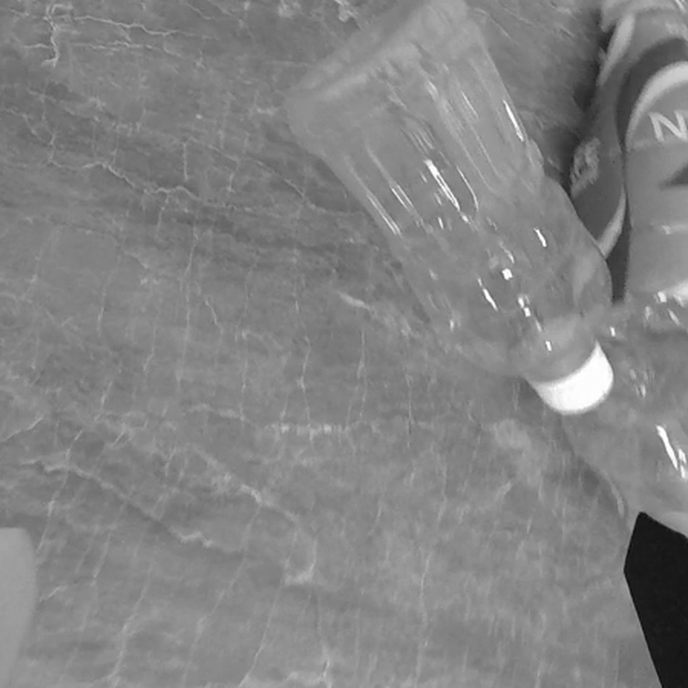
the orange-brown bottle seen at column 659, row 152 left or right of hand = right
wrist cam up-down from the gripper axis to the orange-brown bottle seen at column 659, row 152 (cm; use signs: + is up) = +3.2
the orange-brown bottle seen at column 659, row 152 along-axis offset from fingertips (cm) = 16.2
